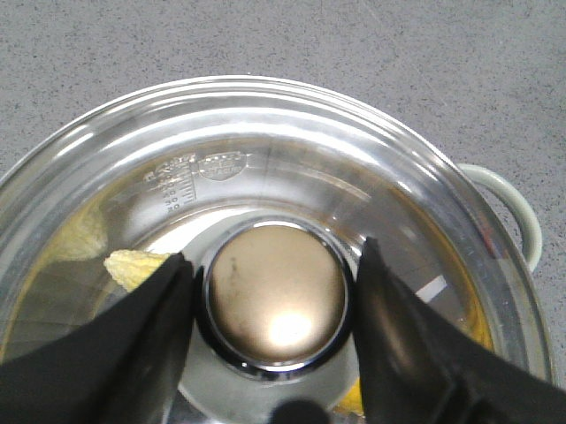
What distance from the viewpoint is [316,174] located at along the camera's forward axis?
24.3cm

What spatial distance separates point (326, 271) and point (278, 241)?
1.5 cm

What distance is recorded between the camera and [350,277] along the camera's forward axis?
11.9 centimetres

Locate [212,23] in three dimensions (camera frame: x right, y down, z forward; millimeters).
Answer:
(-72, -172, 443)

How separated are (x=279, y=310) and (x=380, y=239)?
5.65 inches

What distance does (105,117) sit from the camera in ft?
0.665

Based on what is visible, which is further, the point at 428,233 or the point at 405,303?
the point at 428,233

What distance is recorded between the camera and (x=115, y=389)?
0.225 ft

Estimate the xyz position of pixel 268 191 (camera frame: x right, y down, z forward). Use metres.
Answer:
(-0.009, -0.001, 0.264)

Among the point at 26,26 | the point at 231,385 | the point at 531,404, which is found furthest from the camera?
the point at 26,26

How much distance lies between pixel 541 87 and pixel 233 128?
0.374m

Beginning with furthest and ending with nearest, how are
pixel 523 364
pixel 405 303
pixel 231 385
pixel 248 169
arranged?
pixel 248 169 > pixel 523 364 > pixel 231 385 > pixel 405 303

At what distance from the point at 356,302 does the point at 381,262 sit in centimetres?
1.6

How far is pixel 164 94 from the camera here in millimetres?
212

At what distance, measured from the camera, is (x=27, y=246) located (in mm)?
187

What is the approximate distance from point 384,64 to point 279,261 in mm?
372

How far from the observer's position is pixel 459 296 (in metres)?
0.205

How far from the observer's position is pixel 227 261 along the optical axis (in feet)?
0.376

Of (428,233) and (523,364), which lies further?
(428,233)

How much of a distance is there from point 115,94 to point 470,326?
1.099 ft

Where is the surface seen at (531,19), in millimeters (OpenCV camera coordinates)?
(281, -197, 497)

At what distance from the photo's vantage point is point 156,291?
0.093 metres

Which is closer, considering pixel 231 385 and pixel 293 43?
pixel 231 385
